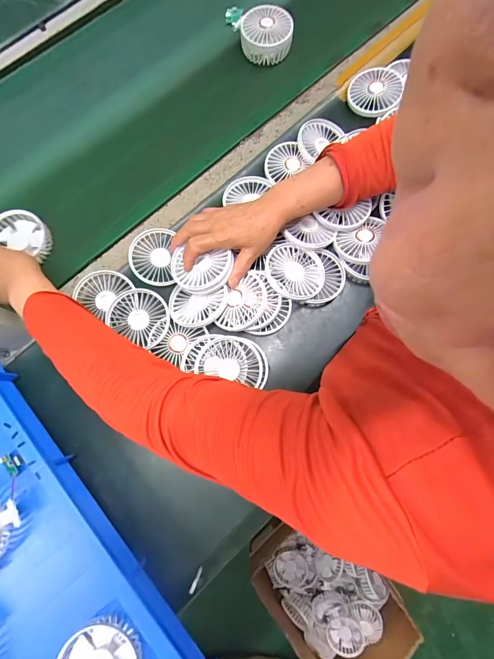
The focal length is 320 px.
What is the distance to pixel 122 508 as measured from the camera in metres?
0.422

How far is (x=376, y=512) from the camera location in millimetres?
151

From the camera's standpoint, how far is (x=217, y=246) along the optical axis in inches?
16.72

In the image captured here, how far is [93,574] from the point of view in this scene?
1.307 feet

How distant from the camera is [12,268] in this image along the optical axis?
1.241ft

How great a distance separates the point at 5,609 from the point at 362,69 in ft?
3.085

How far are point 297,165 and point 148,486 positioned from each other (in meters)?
0.528

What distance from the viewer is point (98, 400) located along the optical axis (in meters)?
0.300

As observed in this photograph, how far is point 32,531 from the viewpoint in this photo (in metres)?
0.405

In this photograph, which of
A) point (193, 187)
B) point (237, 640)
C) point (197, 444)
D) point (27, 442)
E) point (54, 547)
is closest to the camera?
point (197, 444)

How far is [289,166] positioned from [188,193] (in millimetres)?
164

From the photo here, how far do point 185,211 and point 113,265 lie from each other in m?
0.138

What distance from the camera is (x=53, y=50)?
56.8cm

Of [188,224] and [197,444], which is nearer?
[197,444]

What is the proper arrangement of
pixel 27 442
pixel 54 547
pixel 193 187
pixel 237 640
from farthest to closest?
pixel 237 640
pixel 193 187
pixel 54 547
pixel 27 442

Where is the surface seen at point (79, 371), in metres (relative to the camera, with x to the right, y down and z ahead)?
(-0.165, 0.041, 0.313)

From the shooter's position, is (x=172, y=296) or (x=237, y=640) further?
(x=237, y=640)

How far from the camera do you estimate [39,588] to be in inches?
15.59

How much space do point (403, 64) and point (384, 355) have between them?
0.564 metres

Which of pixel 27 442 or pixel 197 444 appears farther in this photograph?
pixel 27 442

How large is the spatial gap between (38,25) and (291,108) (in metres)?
0.471

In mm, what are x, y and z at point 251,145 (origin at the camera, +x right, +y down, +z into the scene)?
(8, -301, 523)

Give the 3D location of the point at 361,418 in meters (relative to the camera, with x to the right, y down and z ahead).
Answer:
(0.063, 0.049, 0.176)
